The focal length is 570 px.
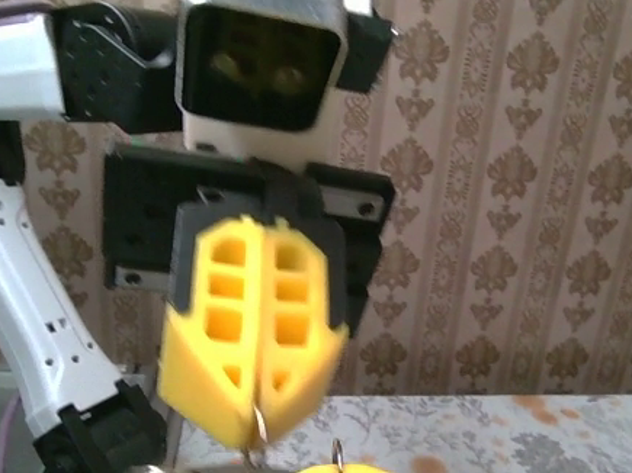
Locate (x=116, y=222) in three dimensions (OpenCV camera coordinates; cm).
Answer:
(-6.7, -0.4, 19.4)

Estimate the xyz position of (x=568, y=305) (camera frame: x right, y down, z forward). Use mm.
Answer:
(367, 100, 805)

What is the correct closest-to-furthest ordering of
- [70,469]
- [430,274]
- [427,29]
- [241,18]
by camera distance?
[241,18] → [70,469] → [427,29] → [430,274]

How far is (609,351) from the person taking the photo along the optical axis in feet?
2.739

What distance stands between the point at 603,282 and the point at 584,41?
1.089ft

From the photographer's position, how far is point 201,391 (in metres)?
0.147

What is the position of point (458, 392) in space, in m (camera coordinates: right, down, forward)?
(0.214, 0.234, 0.831)

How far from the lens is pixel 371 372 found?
807 mm

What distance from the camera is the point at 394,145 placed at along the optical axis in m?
0.715

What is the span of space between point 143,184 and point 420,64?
0.567m

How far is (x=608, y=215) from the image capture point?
0.768 meters

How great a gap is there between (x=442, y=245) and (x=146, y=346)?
1.381 feet

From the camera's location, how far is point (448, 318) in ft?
2.602

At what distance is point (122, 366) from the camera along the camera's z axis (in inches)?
29.88

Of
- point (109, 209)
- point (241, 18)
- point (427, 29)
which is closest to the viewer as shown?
point (241, 18)

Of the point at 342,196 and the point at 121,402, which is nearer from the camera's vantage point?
the point at 342,196

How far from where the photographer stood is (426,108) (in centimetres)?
70.6

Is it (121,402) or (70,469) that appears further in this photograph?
(121,402)

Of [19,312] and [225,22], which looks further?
[19,312]

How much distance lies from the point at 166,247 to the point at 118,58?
12.1 centimetres

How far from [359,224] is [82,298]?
24.07 inches

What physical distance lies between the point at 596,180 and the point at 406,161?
0.867 feet

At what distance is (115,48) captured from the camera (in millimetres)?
276
